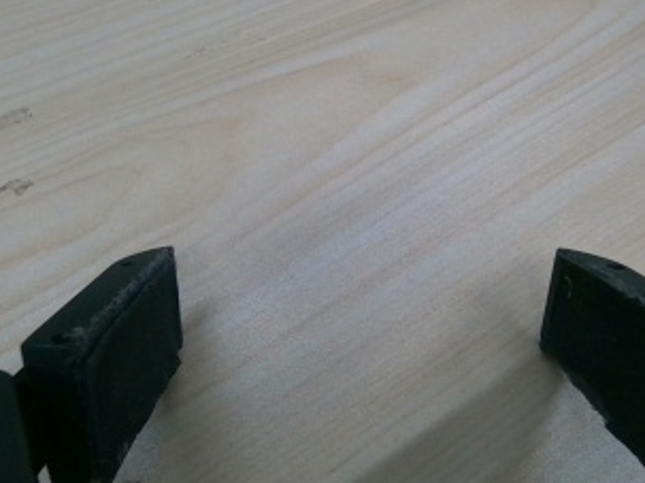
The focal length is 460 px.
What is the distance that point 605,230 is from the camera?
11.9 centimetres

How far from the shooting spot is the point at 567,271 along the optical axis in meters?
0.081

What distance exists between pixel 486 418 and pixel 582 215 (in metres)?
0.060

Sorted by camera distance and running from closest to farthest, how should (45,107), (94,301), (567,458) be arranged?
(94,301) → (567,458) → (45,107)

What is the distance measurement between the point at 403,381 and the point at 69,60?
14.2 cm

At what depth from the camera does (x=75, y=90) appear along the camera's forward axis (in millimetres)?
143

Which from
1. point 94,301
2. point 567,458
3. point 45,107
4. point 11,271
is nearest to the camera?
point 94,301

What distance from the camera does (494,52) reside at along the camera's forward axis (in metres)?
0.150

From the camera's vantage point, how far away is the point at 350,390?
3.98 inches

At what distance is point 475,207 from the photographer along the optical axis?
123mm

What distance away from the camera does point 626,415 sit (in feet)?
0.228

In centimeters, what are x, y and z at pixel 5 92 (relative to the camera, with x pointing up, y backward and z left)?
(4.6, -14.3, 9.9)

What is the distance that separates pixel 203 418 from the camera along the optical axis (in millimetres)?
99

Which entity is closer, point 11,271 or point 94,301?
point 94,301

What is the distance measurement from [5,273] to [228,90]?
79mm

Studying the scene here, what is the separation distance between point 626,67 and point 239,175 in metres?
0.127

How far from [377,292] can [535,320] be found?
1.47 inches

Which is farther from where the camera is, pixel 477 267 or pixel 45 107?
pixel 45 107

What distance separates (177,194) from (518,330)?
0.093 meters

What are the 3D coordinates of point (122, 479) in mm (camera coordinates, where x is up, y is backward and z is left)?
(-49, -93, 41)

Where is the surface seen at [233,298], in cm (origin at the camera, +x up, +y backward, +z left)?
(-1.4, -11.1, 2.1)

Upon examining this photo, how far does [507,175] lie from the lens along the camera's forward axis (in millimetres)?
127

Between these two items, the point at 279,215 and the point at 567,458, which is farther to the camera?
the point at 279,215
